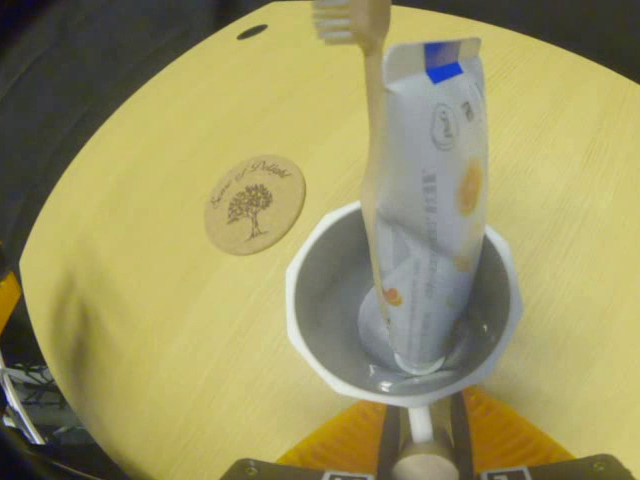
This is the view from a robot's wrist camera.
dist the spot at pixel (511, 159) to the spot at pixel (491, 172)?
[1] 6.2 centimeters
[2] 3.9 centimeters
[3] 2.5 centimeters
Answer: 3
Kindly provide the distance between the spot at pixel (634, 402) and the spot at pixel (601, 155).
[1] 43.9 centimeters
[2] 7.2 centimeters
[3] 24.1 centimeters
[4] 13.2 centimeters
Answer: 3
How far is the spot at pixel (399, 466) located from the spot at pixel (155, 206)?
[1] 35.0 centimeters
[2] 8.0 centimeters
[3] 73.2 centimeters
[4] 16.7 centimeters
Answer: 1
